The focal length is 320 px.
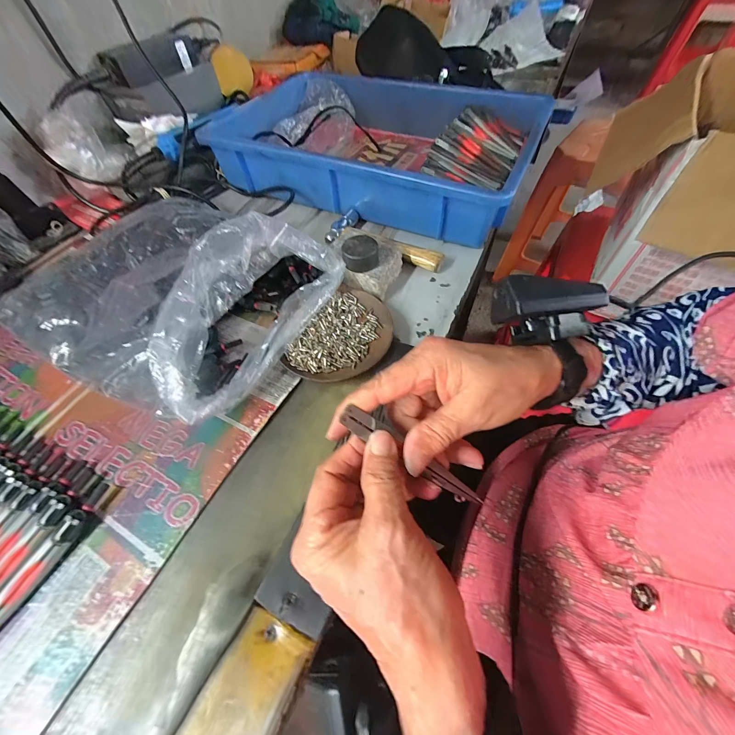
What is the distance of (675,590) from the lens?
15.1cm

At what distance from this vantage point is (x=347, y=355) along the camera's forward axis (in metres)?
0.301

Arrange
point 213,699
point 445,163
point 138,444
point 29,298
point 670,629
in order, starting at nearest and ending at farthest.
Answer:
point 670,629
point 213,699
point 138,444
point 29,298
point 445,163

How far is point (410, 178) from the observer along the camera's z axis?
35.2 centimetres

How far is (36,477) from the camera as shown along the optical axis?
0.825ft

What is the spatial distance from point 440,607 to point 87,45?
0.785m

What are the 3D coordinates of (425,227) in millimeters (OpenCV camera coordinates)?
(73, -177, 404)

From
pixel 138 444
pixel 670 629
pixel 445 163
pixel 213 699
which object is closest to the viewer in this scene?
pixel 670 629

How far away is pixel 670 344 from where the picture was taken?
252mm

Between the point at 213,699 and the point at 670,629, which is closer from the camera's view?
the point at 670,629

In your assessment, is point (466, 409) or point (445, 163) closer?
point (466, 409)

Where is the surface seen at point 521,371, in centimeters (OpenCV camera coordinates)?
(9.2, 0.3, 19.1)

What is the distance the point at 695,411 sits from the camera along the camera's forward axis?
194 mm

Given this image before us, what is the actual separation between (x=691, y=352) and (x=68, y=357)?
21.67 inches

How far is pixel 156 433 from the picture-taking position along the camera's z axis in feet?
0.915

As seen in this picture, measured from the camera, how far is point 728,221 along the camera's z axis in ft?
1.044

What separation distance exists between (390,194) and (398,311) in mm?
155

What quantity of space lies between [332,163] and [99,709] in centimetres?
49.4

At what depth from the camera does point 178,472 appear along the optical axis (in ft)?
0.846

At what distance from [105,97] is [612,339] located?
0.756 metres

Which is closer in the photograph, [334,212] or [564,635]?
[564,635]

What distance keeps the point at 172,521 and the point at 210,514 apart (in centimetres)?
2.8

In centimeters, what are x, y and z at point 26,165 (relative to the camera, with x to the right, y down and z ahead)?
(-47.8, -28.3, 44.8)
